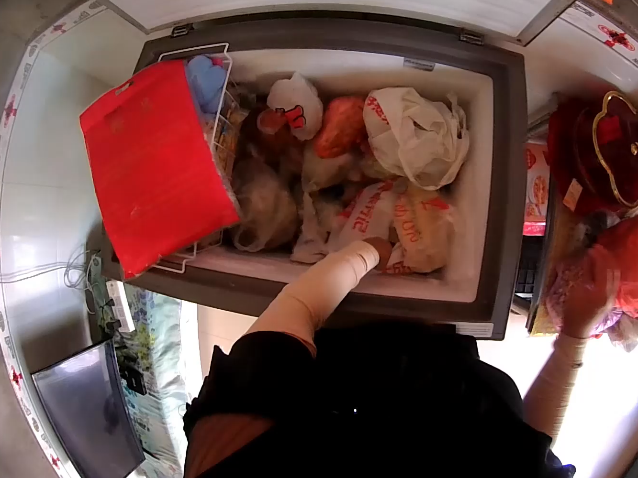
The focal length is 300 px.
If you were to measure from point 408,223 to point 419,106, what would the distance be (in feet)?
0.815

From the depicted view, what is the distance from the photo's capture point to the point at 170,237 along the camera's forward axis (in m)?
0.507

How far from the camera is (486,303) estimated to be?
42.4 cm

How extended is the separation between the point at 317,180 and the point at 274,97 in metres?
0.261

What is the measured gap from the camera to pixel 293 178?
87.6 centimetres

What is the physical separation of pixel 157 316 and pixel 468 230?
1064 mm

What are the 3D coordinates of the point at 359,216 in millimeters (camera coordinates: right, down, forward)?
(101, -57, 725)

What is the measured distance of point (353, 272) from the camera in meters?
0.423

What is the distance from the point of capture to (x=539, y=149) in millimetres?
762

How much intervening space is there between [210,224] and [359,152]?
1.343 ft

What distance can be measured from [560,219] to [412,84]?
0.468 meters

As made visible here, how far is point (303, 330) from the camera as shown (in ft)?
1.017

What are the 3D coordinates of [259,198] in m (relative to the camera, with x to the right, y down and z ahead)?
(-0.148, -0.100, 0.718)

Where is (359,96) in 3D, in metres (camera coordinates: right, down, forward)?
(0.082, -0.320, 0.602)

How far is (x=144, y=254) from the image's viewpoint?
501 mm

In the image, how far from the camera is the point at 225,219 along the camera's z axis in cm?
51.3

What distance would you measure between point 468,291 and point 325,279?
11.26 inches

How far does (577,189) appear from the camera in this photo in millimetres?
485
